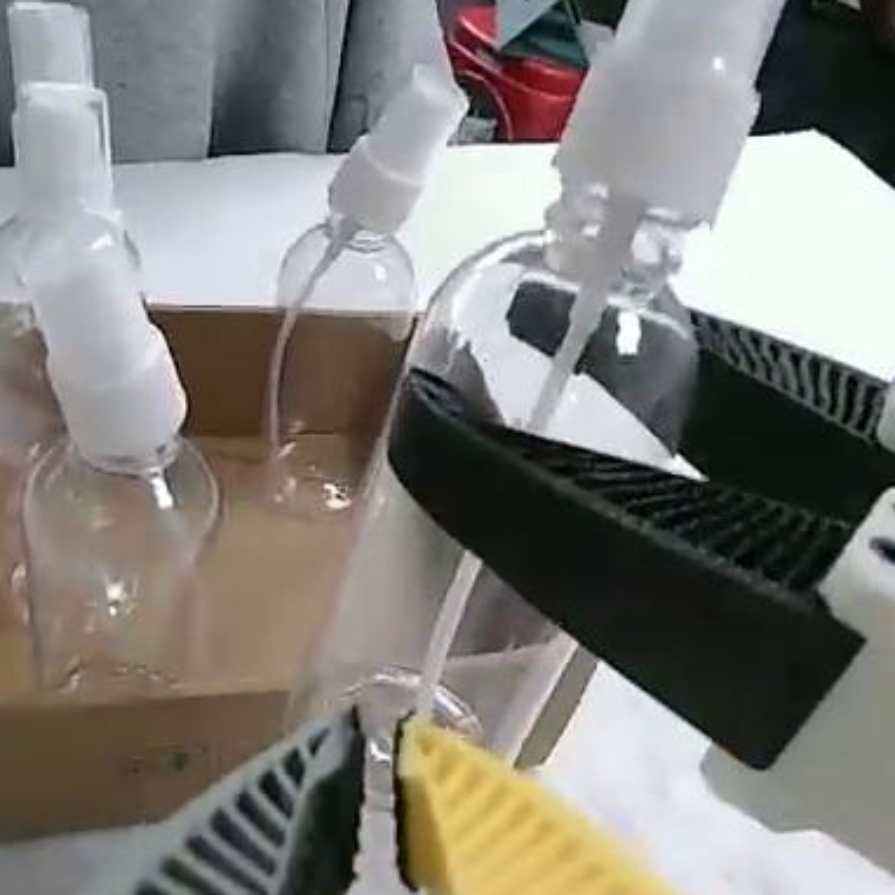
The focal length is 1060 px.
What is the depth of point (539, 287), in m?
0.151
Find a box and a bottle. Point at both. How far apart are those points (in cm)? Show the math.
Box: pixel (41, 759), depth ≈ 24.1 cm
Bottle: pixel (120, 499), depth ≈ 22.2 cm
Difference across the image ≈ 6.3 cm
Depth difference = 24.1 - 22.2 = 1.9 cm
Straight-line distance = √(difference across the image² + depth difference²) = √(6.3² + 1.9²) = 6.6 cm
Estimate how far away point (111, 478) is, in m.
0.217
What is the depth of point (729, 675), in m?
0.132
